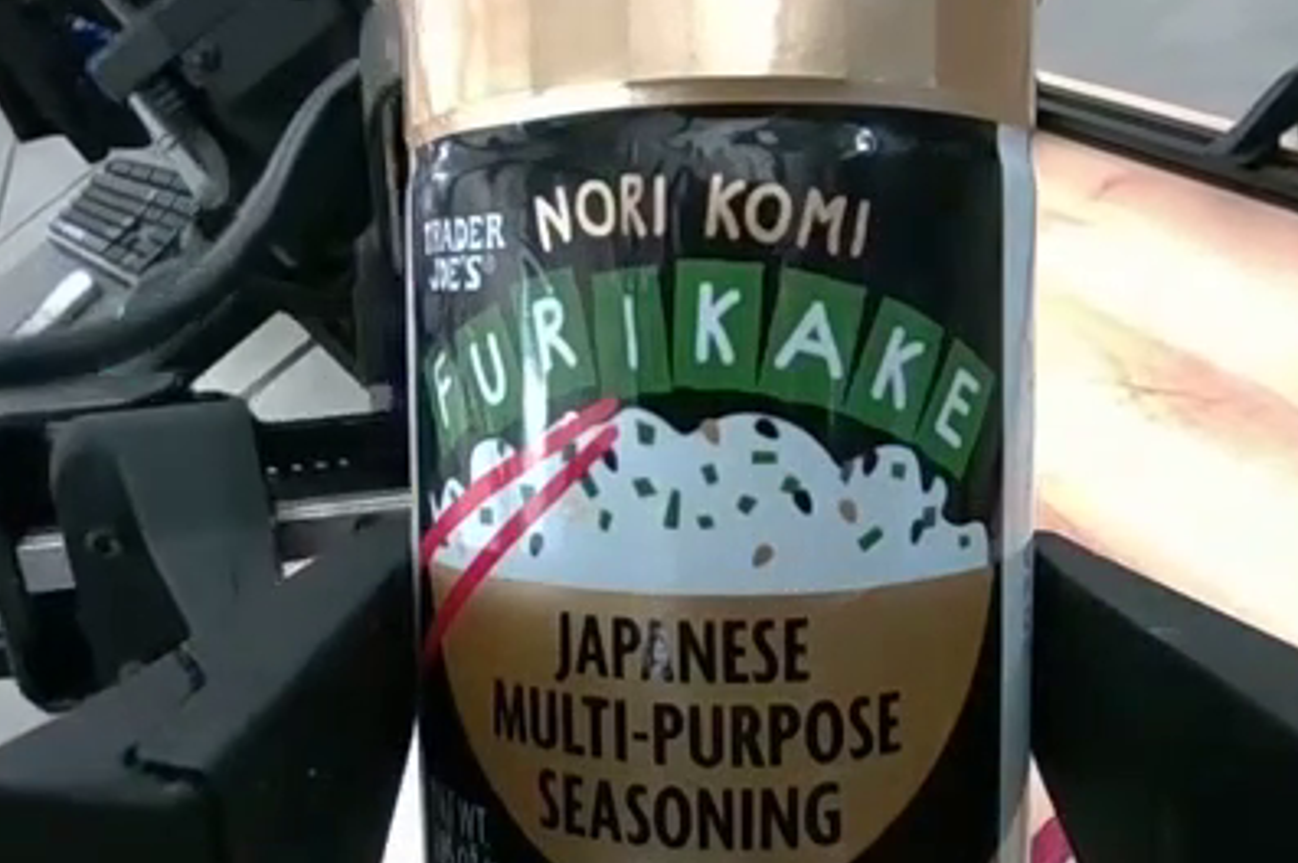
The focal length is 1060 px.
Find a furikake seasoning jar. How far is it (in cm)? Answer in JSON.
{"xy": [714, 420], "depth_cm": 7.6}
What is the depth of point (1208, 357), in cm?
48.9
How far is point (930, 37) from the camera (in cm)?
7.9
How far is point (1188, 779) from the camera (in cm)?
7.4
